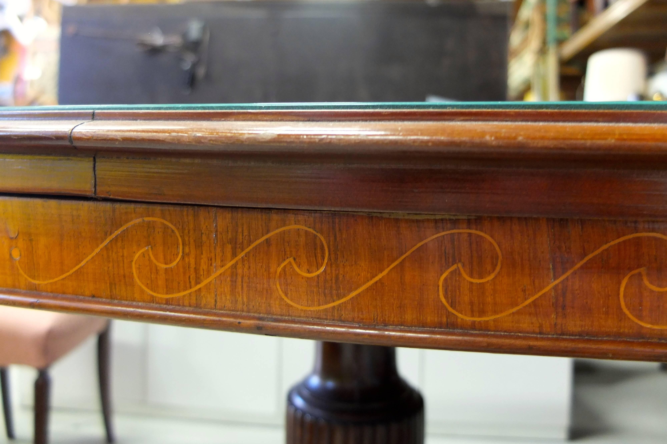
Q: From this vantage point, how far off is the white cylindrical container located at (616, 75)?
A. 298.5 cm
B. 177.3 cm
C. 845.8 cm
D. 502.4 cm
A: B
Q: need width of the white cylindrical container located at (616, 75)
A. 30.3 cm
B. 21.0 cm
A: B
